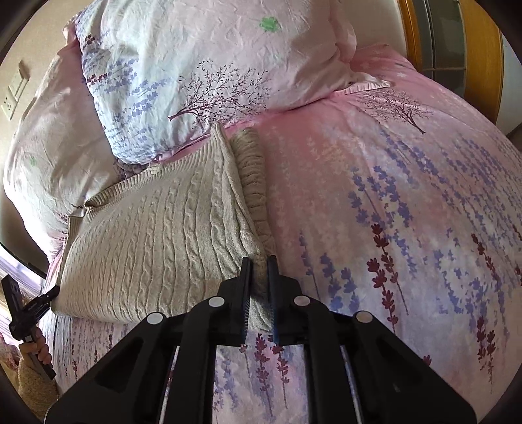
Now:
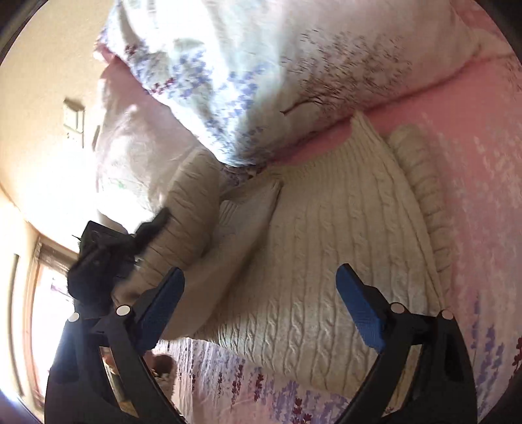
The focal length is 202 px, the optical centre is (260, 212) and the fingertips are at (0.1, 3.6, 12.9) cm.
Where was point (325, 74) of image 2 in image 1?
[205, 93]
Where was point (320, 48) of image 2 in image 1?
[207, 74]
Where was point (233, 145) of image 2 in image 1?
[127, 140]
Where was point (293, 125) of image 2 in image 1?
[175, 129]
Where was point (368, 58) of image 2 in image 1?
[237, 84]
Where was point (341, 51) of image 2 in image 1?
[220, 78]
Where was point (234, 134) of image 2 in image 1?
[131, 130]
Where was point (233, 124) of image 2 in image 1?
[133, 121]
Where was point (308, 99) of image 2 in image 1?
[188, 110]
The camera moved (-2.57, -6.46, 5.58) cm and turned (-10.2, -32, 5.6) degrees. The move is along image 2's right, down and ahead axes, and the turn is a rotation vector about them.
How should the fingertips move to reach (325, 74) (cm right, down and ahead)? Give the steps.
Match in image 1: (205, 93)
Lens distortion: too large to triangulate
Estimated depth ≈ 14.1 cm
Right of the camera ≈ 5.7 cm
Down from the camera ≈ -12.2 cm
From the fingertips = (right, down, depth) − fingertips = (5.7, -12.2, 14.1) − (0.1, 3.6, 12.9) = (5.6, -15.8, 1.2) cm
Is that point where the fingertips would close? no
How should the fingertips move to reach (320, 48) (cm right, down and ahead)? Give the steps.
Match in image 1: (207, 74)
Lens distortion: too large to triangulate
Estimated depth ≈ 11.9 cm
Right of the camera ≈ 4.9 cm
Down from the camera ≈ -13.4 cm
From the fingertips = (right, down, depth) − fingertips = (4.9, -13.4, 11.9) − (0.1, 3.6, 12.9) = (4.8, -17.0, -1.0) cm
Is that point where the fingertips would close? no
